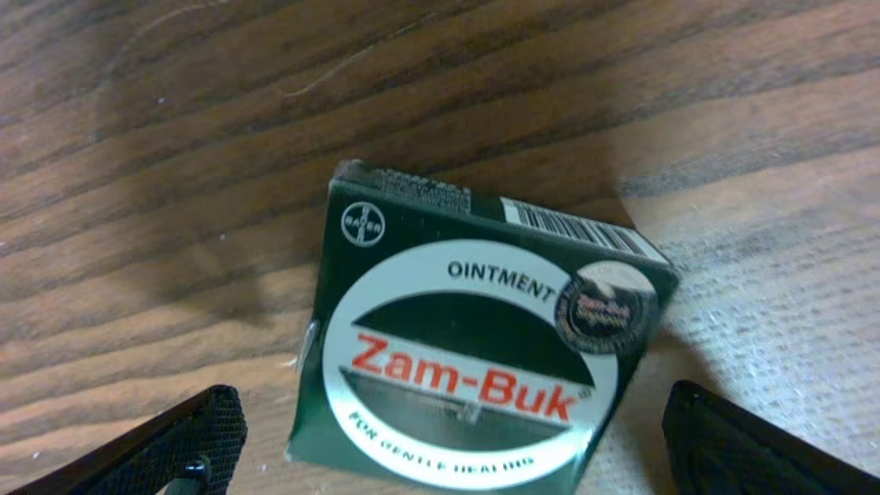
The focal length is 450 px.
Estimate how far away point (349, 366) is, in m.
0.09
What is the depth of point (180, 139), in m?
0.10
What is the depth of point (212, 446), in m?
0.08
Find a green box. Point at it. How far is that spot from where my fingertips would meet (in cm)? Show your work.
Where the fingertips would meet: pixel (438, 406), depth: about 9.5 cm
Green box: pixel (492, 296), depth: about 7.9 cm
Forward = object depth - fingertip depth = 7.9 - 9.5 = -1.6 cm
Right of the fingertips: about 1.0 cm
Down from the fingertips: about -2.5 cm
Straight-line distance = sqrt(forward^2 + right^2 + down^2) = sqrt((-1.6)^2 + 1.0^2 + (-2.5)^2) = 3.1 cm
